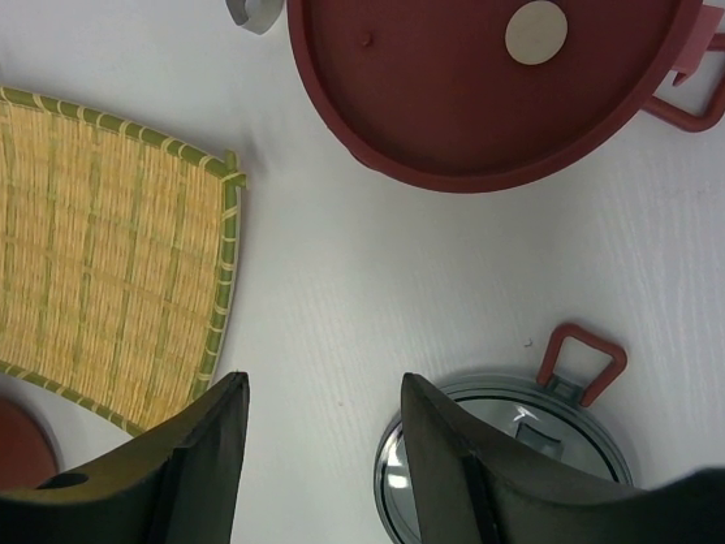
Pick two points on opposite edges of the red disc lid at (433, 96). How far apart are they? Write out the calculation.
Physical size: about 12.4 cm
Edges: (310, 96), (648, 96)
Size in pixels = 648 - 310 = 338 px
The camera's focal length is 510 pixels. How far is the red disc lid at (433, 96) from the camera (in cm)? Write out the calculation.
Distance = focal length * physical size / size in pixels = 510 * 12.4 / 338 = 18.7 cm
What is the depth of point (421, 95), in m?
0.202
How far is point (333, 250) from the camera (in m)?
0.296
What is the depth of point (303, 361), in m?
0.322
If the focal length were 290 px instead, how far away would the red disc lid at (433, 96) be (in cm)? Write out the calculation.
Distance = focal length * physical size / size in pixels = 290 * 12.4 / 338 = 10.6 cm
